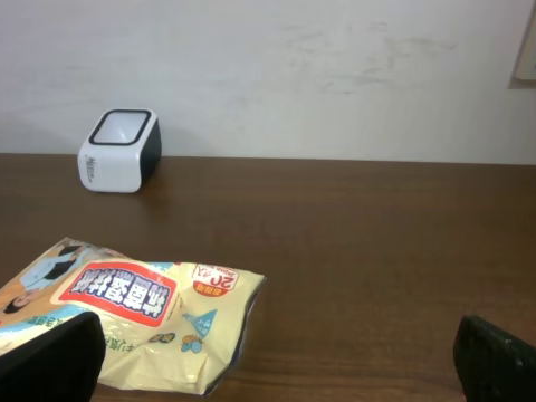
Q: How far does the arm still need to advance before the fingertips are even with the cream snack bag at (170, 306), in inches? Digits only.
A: 6.1
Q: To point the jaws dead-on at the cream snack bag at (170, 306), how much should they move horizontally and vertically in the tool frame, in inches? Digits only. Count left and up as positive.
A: (+3.4, -4.9)
